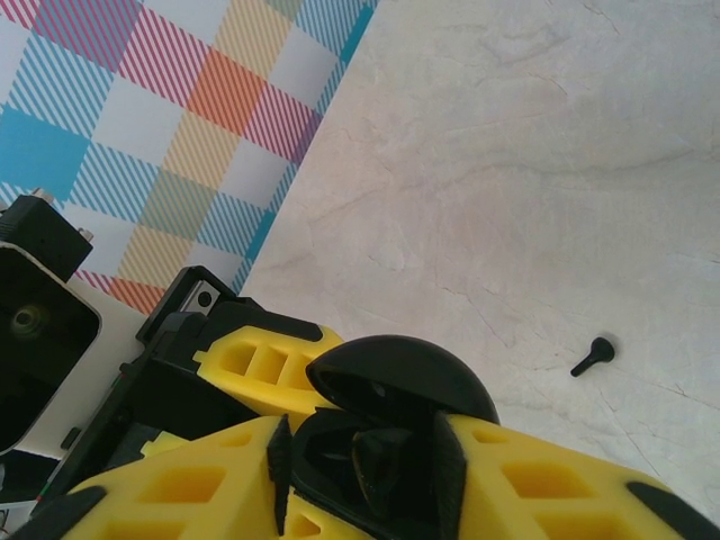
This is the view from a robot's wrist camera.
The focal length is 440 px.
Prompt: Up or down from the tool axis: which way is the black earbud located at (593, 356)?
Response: The gripper should go down.

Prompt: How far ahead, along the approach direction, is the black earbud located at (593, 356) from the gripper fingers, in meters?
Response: Around 0.165 meters forward.

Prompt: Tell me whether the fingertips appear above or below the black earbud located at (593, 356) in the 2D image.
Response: In the 2D image, the fingertips are below the black earbud located at (593, 356).

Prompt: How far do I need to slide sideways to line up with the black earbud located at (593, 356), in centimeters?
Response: Maybe 15.3 centimeters right.

